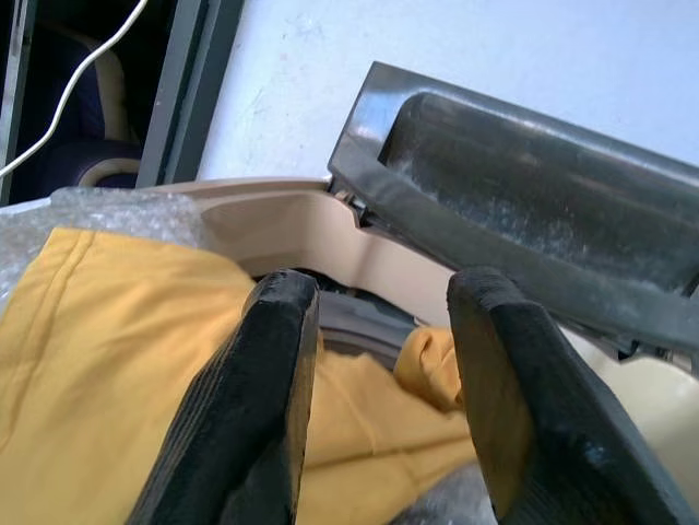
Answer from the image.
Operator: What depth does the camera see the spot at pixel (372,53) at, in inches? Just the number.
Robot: 26.5
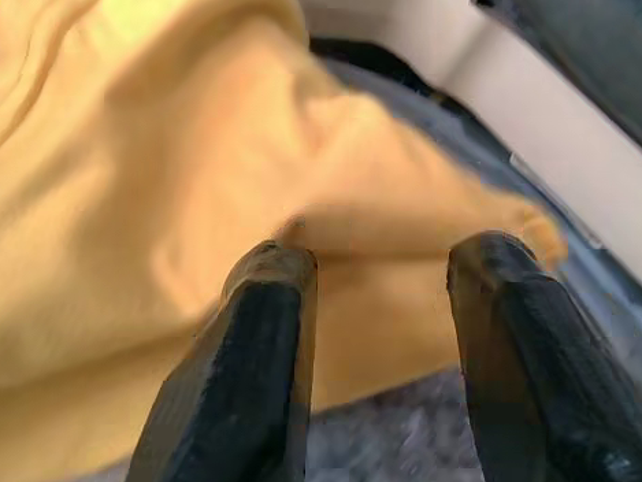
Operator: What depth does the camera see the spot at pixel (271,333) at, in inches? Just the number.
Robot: 2.6
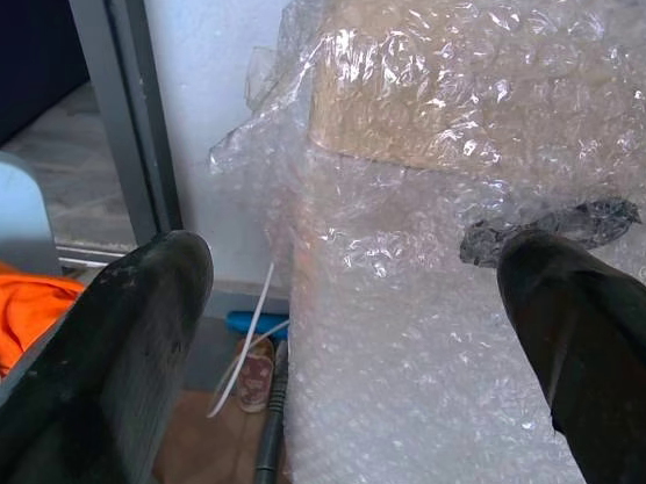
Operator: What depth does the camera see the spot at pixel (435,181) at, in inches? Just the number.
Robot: 6.2
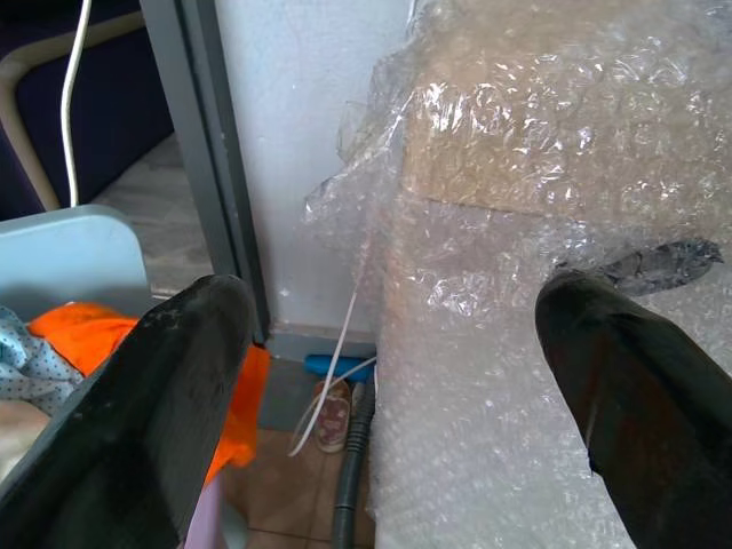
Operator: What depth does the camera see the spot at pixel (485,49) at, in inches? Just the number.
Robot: 5.9
